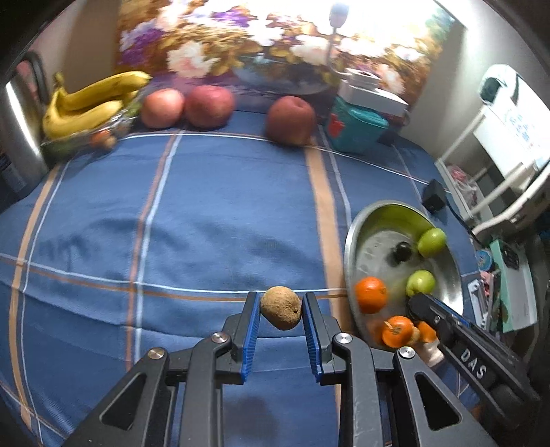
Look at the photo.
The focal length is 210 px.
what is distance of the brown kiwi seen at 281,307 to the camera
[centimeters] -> around 11.3 cm
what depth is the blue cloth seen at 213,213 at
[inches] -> around 8.7 in
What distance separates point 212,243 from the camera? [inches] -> around 8.2 in
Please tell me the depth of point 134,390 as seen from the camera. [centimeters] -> around 4.7 cm
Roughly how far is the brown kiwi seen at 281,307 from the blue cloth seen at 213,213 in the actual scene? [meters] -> around 0.146 m
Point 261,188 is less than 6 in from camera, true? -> no
